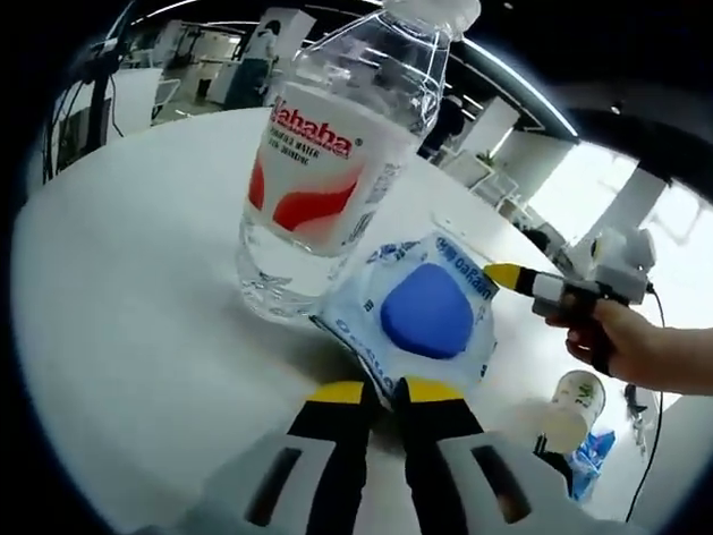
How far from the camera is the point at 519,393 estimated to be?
0.165m

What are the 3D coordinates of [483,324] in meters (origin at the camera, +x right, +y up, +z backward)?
(0.114, -0.051, -0.190)

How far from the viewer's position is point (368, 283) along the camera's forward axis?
16.6 cm

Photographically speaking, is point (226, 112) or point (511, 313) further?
point (226, 112)

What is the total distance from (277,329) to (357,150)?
101 millimetres

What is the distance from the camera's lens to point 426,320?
159 millimetres

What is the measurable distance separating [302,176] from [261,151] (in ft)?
0.072

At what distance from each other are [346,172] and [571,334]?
0.245 m

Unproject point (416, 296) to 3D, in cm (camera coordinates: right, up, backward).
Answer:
(4.5, -2.1, -17.4)

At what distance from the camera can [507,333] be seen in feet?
0.750

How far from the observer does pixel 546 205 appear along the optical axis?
9.695 feet

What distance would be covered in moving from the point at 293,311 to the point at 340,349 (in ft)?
0.121

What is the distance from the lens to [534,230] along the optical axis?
83.34 inches

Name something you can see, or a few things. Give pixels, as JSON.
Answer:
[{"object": "clear water bottle", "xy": [328, 168]}, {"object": "clear plastic packet", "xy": [418, 322]}, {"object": "paper cup", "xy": [571, 406]}, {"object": "white worktop", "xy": [139, 327]}]

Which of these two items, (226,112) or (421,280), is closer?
(421,280)

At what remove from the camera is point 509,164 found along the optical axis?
14.745ft

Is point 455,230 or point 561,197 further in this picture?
point 561,197

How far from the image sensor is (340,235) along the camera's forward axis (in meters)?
0.085
